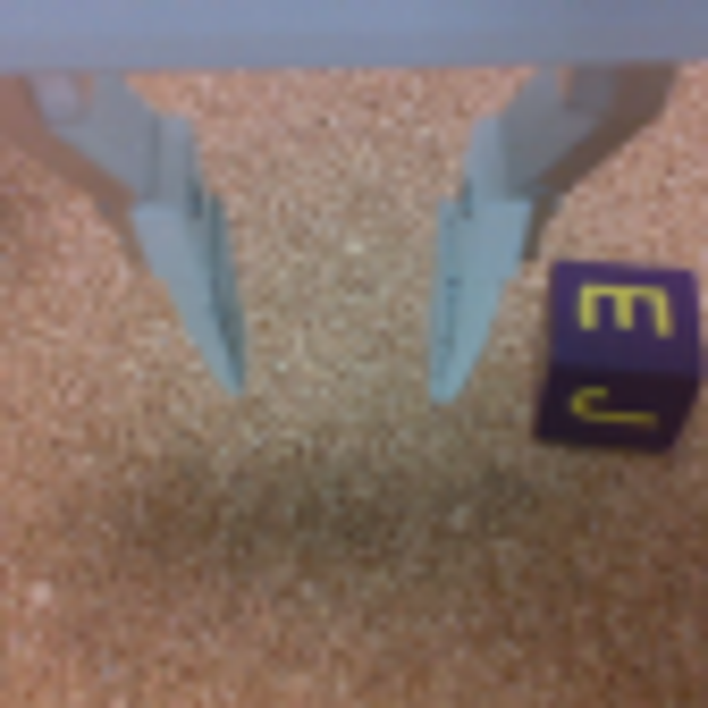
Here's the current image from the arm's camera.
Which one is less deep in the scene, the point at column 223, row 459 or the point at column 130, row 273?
point at column 223, row 459
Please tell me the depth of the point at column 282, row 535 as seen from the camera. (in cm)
22.1
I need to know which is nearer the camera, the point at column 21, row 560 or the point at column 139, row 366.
point at column 21, row 560
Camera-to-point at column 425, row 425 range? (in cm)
24.0
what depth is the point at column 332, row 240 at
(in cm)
28.2
